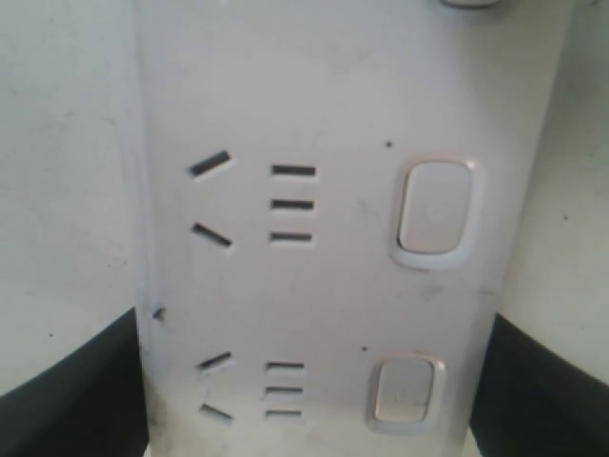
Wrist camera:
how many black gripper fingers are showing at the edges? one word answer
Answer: Two
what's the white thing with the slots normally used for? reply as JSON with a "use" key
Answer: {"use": "plugging in several electrical devices"}
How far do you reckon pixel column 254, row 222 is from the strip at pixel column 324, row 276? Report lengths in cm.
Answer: roughly 1.4cm
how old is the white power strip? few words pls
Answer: Can't tell from a photo.
